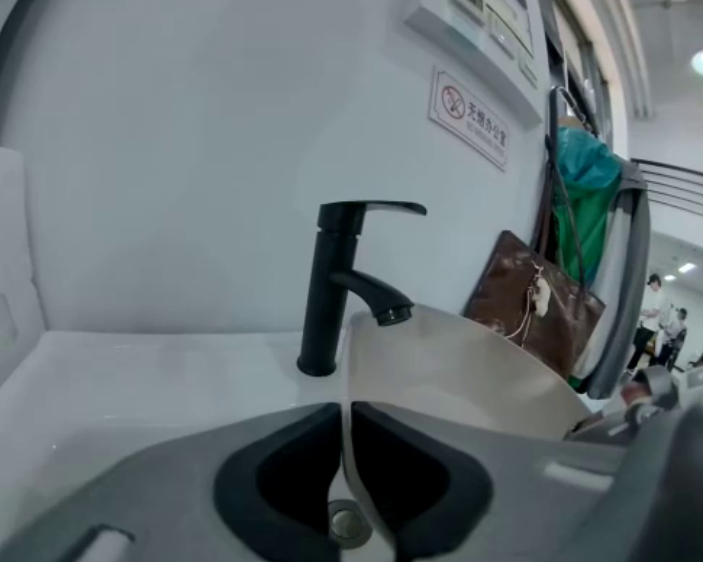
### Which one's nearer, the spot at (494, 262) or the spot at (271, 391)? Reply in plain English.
The spot at (271, 391), I think.

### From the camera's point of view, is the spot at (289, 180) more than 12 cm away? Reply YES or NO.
YES.

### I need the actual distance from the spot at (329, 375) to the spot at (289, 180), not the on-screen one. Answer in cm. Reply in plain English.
approx 23.9 cm

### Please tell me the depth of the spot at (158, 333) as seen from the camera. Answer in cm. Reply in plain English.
Estimated at 22.4 cm.

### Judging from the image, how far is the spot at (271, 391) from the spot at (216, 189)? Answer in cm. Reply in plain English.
Just about 23.2 cm.

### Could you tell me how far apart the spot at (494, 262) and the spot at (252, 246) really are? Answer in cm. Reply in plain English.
That's roughly 49.7 cm.

